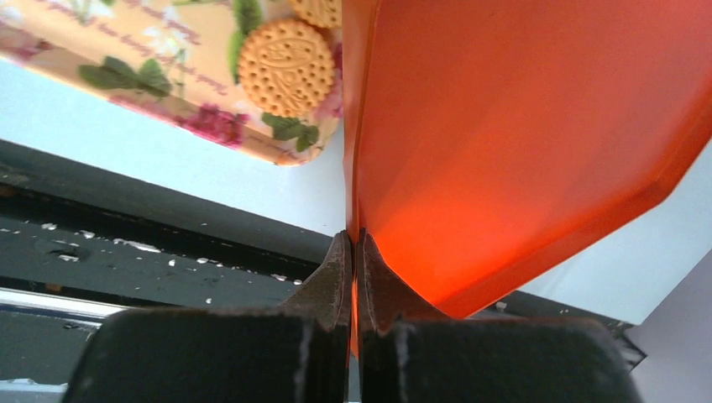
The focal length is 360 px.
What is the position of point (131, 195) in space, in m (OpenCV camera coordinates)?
(-0.130, -0.004, 0.206)

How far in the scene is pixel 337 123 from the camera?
197 mm

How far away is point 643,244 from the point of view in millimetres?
368

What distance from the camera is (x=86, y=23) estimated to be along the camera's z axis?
6.23 inches

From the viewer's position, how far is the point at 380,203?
15.0 cm

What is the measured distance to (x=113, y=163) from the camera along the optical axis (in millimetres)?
191

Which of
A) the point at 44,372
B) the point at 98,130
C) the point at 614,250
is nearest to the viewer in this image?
the point at 98,130

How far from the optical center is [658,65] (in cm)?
21.0

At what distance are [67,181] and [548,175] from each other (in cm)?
27.3

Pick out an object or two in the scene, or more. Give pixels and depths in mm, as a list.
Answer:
- lid [520, 126]: 176 mm
- table [290, 195]: 230 mm
- golden cookie [285, 55]: 177 mm

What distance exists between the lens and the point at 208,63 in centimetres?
17.9

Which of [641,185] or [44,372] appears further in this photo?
[641,185]

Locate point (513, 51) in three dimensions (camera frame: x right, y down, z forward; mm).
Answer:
(63, -61, 146)

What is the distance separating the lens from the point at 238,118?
196 mm

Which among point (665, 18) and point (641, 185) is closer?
point (665, 18)

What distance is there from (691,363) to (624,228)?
251mm

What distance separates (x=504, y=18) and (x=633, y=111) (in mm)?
150
